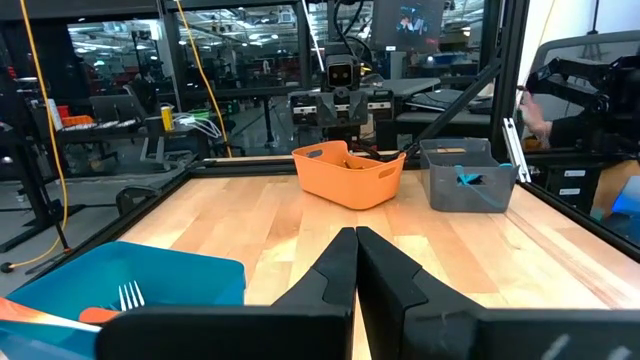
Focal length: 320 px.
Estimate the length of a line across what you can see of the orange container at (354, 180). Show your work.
Actual size ≈ 19.9 cm
Opposite edges: (295, 164), (398, 185)
Apparent size = √((398 − 295)² + (185 − 164)²) = 105 px
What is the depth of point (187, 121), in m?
2.09
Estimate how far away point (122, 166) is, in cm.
350.1
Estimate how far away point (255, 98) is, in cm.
362.4
